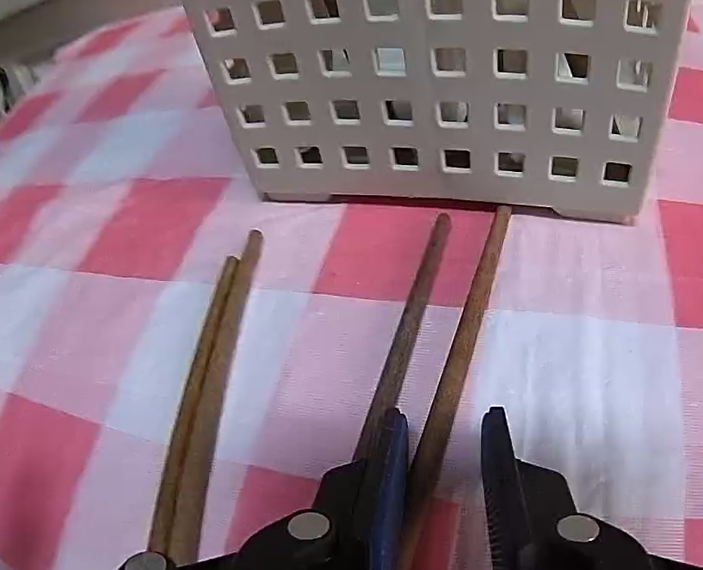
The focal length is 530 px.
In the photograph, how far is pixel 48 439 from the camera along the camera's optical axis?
0.157 metres

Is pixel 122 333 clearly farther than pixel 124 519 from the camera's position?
Yes

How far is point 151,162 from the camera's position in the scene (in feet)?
0.818

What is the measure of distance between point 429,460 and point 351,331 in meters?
0.047

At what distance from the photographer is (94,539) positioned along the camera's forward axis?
0.131m

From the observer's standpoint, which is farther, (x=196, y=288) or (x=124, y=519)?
(x=196, y=288)

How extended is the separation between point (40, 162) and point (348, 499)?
0.996 ft

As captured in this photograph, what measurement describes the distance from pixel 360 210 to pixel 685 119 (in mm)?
152

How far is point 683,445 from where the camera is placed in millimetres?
113

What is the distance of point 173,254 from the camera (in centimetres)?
20.0

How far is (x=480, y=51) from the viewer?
0.131 metres

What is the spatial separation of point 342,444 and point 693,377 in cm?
9.9

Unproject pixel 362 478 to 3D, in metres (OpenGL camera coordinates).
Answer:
(0.001, -0.035, -0.093)

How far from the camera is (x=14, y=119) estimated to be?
36.1cm

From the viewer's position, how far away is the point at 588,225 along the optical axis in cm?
16.6

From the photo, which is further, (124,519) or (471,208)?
(471,208)

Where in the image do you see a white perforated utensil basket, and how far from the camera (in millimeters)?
(427, 15), 127 millimeters

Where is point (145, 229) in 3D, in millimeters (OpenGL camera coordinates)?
(-88, 23, -213)
